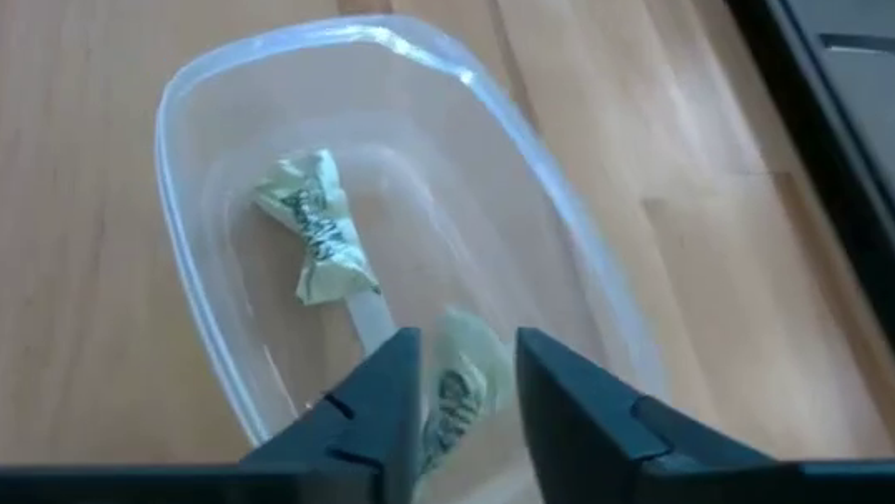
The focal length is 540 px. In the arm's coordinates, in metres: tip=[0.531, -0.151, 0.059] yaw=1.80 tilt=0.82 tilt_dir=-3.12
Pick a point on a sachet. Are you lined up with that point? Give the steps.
Sachet: at (454, 391)
Where the gripper would land if lowered vertically: (424, 405)
Offset right in the image ≈ 0.008 m
Offset up in the image ≈ 0.004 m
Image right, in the arm's axes = (cos(yaw), sin(yaw)) = (cos(1.80), sin(1.80)) = (-0.227, 0.974)
Image up, in the arm's axes = (-sin(yaw), cos(yaw)) = (-0.974, -0.227)
Move = offset right × image right + offset up × image up = 0.008 × (-0.227, 0.974) + 0.004 × (-0.974, -0.227) = (-0.006, 0.007) m
Goal = tip + move = (0.531, -0.151) + (-0.006, 0.007) = (0.525, -0.144) m
Length of the move = √((-0.006)² + 0.007²) = 0.009 m
Lined up (within 0.02 m)? 0.009 < 0.02, so yes
